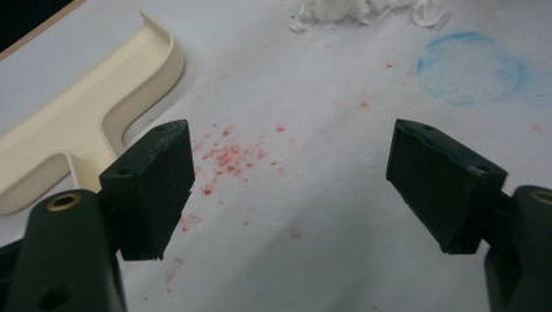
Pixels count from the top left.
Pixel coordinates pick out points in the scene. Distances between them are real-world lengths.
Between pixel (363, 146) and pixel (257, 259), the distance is 0.07 m.
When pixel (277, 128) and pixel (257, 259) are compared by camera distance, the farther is pixel (277, 128).
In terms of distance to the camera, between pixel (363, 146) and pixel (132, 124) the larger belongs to pixel (132, 124).
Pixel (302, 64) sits 0.17 m from the camera.
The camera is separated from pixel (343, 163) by 0.13 m.
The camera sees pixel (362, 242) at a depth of 0.11 m.
